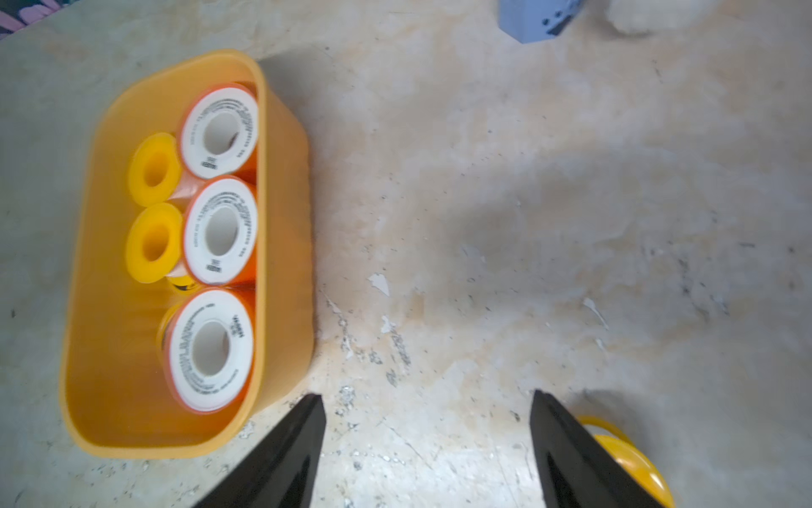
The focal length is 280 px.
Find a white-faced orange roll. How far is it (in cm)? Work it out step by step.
Pixel: (221, 212)
Edge pixels: (218, 285), (222, 176)
Size in the image = √((222 − 218)² + (285 − 176)²) = 109 px
True size ≈ 7.0 cm
Distance from the camera = focal length × true size ÷ size in the image = 280 × 7.0 ÷ 109 = 18.0 cm
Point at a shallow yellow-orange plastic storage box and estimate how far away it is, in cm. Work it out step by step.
Pixel: (125, 418)
Edge pixels: (186, 61), (186, 456)
Size in the image = 456 − 61 = 395 px
True size ≈ 24.9 cm
Distance from the camera = focal length × true size ÷ size in the image = 280 × 24.9 ÷ 395 = 17.7 cm
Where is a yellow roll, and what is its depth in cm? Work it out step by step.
Pixel: (153, 256)
Edge pixels: (149, 207), (159, 279)
Size in the image = √((159 − 149)² + (279 − 207)²) = 73 px
True size ≈ 5.4 cm
Distance from the camera = focal length × true size ÷ size in the image = 280 × 5.4 ÷ 73 = 20.7 cm
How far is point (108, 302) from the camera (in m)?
0.21
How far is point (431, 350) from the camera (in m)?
0.20
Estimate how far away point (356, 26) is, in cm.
25.7
